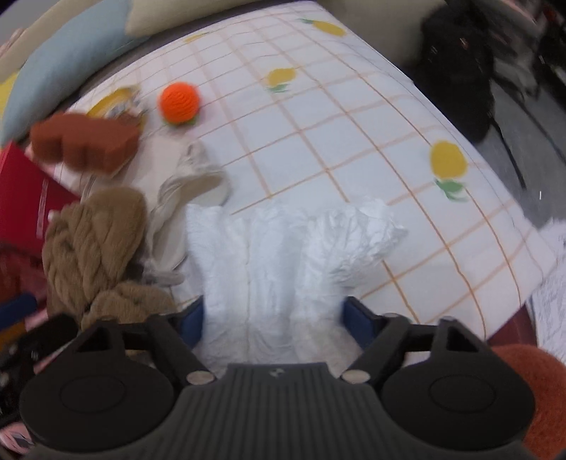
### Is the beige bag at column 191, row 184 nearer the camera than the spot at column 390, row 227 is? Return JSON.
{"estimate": false}

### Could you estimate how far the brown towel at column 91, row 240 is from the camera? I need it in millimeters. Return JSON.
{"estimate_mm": 148}

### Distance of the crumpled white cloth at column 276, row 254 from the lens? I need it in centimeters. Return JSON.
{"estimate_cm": 12.7}

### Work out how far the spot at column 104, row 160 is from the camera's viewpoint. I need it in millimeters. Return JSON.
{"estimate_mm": 189}

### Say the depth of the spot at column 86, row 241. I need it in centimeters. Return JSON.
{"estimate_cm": 14.7}

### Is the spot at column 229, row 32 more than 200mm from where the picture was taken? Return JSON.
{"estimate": true}

